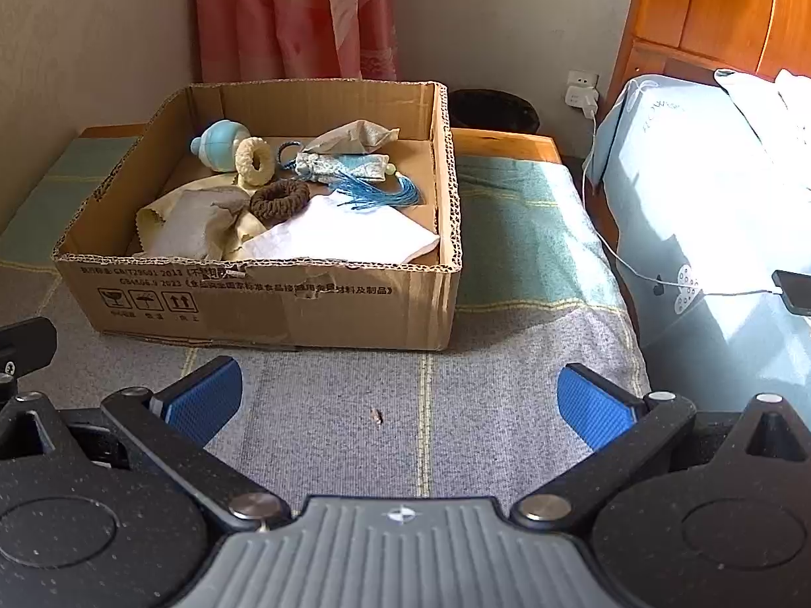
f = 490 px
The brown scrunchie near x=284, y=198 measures 4.6 cm across.
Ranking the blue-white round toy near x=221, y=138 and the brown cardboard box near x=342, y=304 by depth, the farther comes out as the blue-white round toy.
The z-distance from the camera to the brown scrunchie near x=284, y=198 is 35.5 cm.
